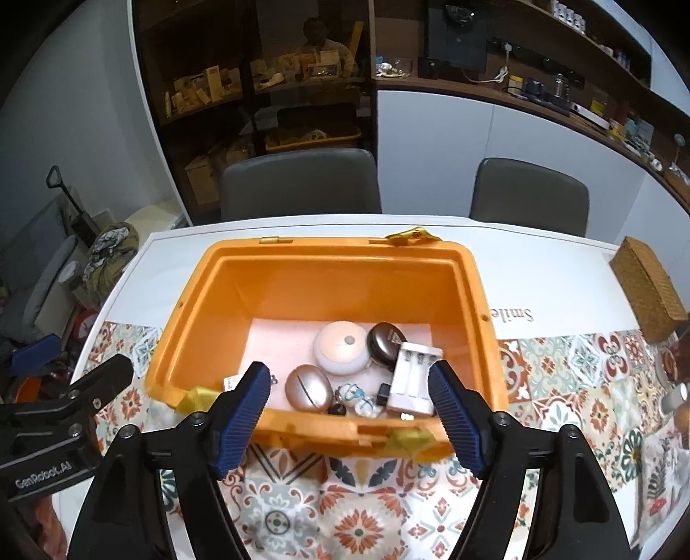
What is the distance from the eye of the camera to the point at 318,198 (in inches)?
22.59

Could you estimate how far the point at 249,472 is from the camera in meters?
0.250

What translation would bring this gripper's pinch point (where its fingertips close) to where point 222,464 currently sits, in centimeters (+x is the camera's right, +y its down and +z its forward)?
(-4.1, 1.6, -6.5)

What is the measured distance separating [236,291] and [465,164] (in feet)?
2.817

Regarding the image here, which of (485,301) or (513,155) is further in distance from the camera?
(513,155)

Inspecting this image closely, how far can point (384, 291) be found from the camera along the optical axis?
12.08 inches

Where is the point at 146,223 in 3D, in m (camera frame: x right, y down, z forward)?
(-1.118, -0.405, 1.118)

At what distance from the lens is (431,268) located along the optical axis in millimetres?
271

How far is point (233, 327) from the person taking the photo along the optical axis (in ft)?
1.038

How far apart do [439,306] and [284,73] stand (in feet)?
3.286

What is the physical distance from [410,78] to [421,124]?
0.685 feet

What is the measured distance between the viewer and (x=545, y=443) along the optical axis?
0.201ft

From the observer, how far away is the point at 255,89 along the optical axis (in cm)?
66.5

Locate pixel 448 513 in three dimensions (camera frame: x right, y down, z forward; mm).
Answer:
(111, 243, 209)

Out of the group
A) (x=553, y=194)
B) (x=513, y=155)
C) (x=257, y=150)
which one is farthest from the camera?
(x=257, y=150)

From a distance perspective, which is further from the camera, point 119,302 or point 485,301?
point 119,302

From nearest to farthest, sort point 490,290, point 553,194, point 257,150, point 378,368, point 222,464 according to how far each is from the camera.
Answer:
point 222,464, point 378,368, point 490,290, point 553,194, point 257,150

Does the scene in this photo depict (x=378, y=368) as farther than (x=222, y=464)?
Yes

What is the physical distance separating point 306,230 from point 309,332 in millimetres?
250

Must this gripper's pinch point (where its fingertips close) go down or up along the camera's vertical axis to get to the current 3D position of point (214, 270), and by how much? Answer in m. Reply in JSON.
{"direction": "up", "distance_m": 0.066}

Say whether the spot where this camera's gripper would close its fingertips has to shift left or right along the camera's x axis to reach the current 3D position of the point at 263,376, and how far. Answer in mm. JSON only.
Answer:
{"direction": "left", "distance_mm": 39}

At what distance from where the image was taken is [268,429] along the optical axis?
15.7 centimetres

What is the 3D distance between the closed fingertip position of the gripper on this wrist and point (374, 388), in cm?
19.3

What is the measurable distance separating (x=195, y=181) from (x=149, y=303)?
81.7cm

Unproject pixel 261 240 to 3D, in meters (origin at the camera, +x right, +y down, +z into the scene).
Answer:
(-0.097, -0.062, 0.277)

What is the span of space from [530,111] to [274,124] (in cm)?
113.8

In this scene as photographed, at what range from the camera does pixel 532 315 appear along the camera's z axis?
0.367m
